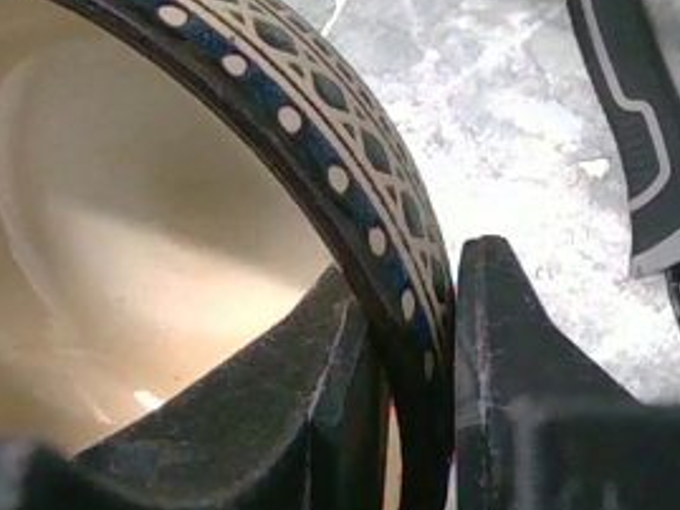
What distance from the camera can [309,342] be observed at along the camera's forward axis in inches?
4.12

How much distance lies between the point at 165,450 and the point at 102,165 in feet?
0.35

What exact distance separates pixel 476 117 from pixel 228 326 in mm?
123

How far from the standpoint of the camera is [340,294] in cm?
11.7

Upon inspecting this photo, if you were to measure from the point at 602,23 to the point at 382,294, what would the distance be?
15.8cm

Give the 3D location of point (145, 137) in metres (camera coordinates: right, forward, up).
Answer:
(-0.030, 0.176, 0.019)

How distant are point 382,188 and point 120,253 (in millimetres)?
82

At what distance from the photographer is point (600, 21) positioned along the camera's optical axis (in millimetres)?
248

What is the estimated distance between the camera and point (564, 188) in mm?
271

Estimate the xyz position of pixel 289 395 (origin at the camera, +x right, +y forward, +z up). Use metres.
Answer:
(-0.004, 0.091, -0.011)

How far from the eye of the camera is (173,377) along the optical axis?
0.617ft

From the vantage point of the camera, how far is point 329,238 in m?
0.11

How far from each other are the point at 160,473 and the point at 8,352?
0.12 meters

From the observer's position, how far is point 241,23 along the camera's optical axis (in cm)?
11.3

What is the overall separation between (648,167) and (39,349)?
137 mm

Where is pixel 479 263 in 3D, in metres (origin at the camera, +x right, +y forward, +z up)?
(0.016, 0.127, -0.001)

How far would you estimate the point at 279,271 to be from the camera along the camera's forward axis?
0.573 feet

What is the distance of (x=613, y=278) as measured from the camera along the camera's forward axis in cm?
26.7
